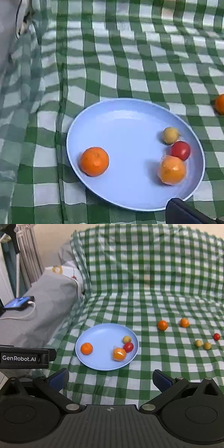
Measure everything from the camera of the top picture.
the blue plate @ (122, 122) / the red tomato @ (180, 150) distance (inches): 4
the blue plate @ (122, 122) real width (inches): 8
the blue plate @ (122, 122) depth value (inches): 17
